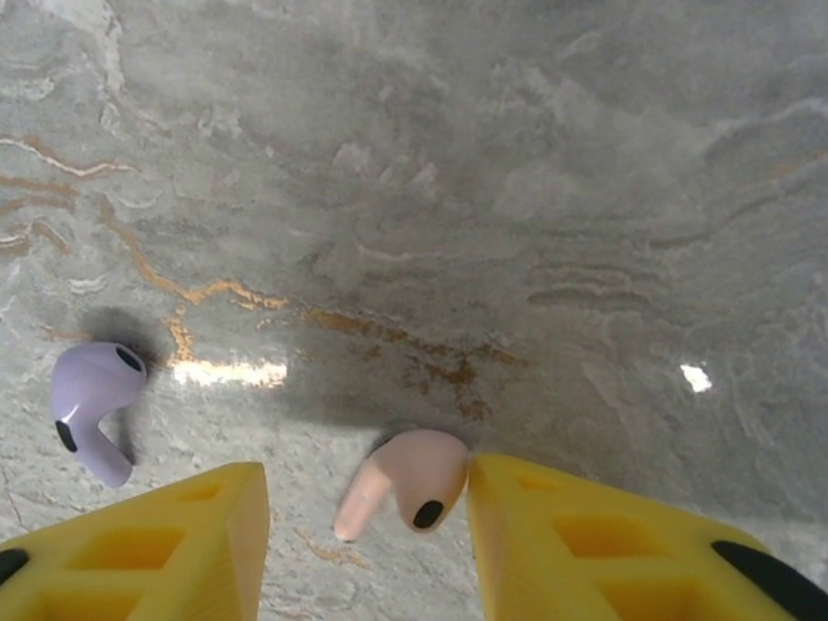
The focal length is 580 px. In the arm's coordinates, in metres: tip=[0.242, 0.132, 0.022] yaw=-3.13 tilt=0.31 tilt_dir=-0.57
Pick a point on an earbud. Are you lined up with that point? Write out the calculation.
Earbud: pixel (98, 380)
Where the gripper would land: (377, 461)
Error right in the picture ≈ -0.049 m
Error up in the picture ≈ 0.014 m
Picture right, in the arm's axes = (cos(yaw), sin(yaw)) = (cos(-3.13), sin(-3.13)) = (-1.000, -0.012)
Picture up, in the arm's axes = (-sin(yaw), cos(yaw)) = (0.012, -1.000)
Move = error right × picture right + error up × picture up = -0.049 × (-1.000, -0.012) + 0.014 × (0.012, -1.000) = (0.049, -0.013) m
Goal = tip + move = (0.242, 0.132) + (0.049, -0.013) = (0.291, 0.119) m
Length of the move = √(0.049² + (-0.013)²) = 0.051 m
Lined up (within 0.02 m)? 0.051 ≥ 0.02, so no
